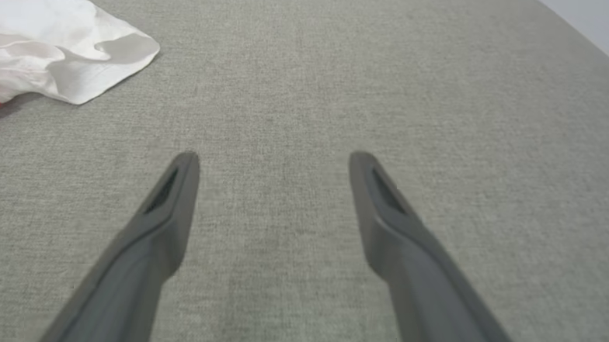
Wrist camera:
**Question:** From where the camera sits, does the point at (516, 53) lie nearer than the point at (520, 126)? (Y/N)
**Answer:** N.

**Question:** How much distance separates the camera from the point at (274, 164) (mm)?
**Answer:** 185 mm.

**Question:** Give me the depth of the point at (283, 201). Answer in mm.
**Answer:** 173 mm.

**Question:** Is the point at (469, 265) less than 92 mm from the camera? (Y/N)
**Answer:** N.

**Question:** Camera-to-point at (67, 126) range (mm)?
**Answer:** 191 mm.

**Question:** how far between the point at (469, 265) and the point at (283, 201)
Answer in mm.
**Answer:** 80 mm.

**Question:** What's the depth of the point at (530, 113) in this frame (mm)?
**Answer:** 227 mm.

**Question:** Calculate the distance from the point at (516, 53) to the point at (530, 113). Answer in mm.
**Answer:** 71 mm.

